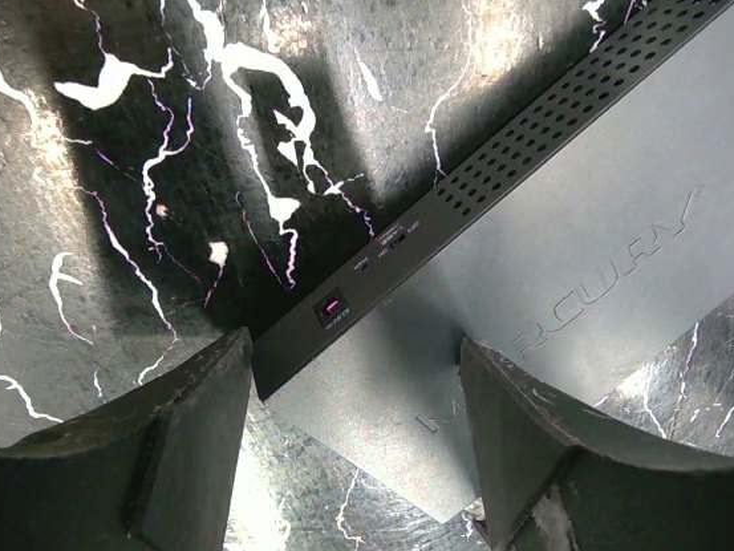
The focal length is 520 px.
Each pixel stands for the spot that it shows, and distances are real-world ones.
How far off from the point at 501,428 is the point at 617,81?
0.09 m

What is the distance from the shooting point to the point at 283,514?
0.20 metres

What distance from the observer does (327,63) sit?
0.410ft

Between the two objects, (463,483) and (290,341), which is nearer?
(290,341)

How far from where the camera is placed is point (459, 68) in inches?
5.35

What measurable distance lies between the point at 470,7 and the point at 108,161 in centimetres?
9.6

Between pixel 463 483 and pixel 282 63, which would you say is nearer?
pixel 282 63

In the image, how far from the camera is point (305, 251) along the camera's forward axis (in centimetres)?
14.7

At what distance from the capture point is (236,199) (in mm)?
134

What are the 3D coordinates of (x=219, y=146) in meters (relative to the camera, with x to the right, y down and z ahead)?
(-0.036, -0.031, 0.126)

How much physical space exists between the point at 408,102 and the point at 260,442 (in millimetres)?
119

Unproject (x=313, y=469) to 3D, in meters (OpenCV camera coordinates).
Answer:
(-0.020, 0.072, 0.190)

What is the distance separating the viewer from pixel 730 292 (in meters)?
0.17

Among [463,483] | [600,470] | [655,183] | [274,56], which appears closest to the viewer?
[600,470]

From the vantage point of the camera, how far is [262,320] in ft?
0.50

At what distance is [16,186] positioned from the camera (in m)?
0.12

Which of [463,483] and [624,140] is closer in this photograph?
[624,140]

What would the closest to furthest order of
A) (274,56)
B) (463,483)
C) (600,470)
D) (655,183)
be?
(600,470)
(274,56)
(655,183)
(463,483)

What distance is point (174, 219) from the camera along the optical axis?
0.13 meters

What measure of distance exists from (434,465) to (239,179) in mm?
110

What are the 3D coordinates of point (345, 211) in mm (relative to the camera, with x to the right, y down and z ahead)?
(-6, -18, 145)

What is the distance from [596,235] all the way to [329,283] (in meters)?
0.08

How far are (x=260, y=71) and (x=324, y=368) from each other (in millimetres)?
75
